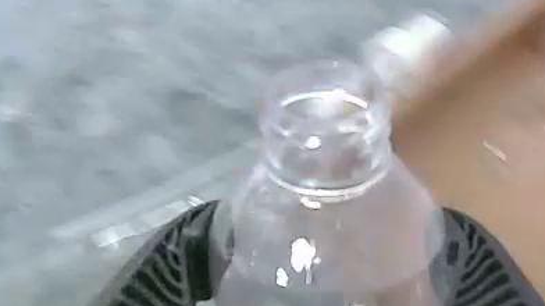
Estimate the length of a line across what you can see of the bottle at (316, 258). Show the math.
True size ≈ 4.4 cm
Opposite edges: (217, 258), (442, 258)
Size in pixels = 442 − 217 = 225 px
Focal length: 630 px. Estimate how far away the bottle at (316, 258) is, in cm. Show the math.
Depth = focal length × true size / size in pixels = 630 × 4.4 / 225 = 12.3 cm
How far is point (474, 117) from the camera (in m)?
0.313
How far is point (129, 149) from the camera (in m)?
0.270
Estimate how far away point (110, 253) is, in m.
0.254
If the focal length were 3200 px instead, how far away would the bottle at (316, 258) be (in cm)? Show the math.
Depth = focal length × true size / size in pixels = 3200 × 4.4 / 225 = 62.6 cm
